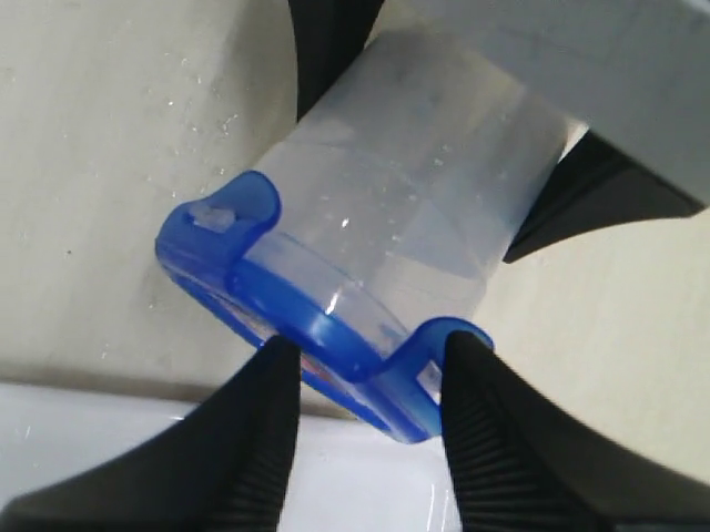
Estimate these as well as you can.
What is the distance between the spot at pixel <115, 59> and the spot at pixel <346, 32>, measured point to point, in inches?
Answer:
4.4 in
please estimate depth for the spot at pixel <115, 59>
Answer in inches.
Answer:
7.9 in
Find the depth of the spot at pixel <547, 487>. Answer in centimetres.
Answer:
6.1 cm
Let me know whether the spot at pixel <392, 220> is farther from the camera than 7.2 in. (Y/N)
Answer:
N
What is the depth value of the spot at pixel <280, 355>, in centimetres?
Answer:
10.2 cm
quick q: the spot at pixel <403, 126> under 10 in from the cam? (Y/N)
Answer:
Y
